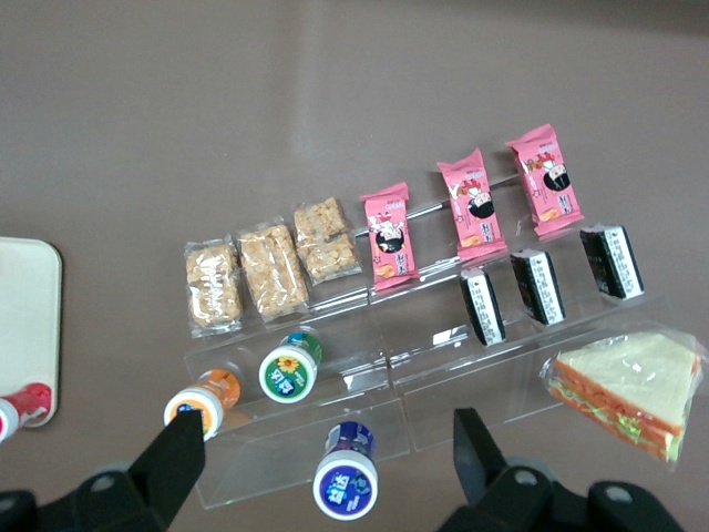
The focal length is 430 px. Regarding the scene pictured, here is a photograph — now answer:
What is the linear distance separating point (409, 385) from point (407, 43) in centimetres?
45.6

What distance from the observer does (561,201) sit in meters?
0.499

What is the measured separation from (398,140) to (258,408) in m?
0.398

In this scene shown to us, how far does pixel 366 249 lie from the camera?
0.575m

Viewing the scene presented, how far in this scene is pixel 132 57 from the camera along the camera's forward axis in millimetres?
574

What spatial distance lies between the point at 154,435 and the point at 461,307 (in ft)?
1.547

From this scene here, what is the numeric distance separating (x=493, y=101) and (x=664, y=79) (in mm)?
220

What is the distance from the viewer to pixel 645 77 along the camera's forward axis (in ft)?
1.796

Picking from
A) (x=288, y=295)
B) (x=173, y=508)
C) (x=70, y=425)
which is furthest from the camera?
(x=70, y=425)

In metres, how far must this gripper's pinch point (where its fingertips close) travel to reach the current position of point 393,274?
0.367

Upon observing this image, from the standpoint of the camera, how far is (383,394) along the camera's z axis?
1.926 feet

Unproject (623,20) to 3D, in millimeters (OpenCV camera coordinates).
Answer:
(339, -317, 544)

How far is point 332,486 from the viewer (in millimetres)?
362

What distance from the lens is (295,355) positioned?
420 millimetres

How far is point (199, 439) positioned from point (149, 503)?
1.39 inches

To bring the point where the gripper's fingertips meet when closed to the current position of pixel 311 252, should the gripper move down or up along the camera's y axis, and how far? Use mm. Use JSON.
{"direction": "up", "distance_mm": 72}

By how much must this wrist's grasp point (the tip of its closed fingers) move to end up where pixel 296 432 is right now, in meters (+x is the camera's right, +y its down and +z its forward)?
(-0.079, 0.180, 0.442)

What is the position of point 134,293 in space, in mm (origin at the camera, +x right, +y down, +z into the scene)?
(-315, 37, 595)

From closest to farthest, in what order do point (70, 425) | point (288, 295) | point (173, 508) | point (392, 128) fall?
point (173, 508) < point (288, 295) < point (392, 128) < point (70, 425)

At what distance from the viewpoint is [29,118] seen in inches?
23.03

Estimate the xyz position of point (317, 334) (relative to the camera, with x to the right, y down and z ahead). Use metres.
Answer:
(-0.057, 0.092, 0.585)

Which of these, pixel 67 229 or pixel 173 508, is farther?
pixel 67 229

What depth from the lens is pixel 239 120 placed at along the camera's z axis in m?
0.573

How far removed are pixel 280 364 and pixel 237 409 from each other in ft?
0.528

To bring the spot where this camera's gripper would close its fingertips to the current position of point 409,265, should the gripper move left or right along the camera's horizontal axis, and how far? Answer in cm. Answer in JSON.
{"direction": "right", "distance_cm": 7.0}

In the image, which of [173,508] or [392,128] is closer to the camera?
[173,508]

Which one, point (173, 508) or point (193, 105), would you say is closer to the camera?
point (173, 508)
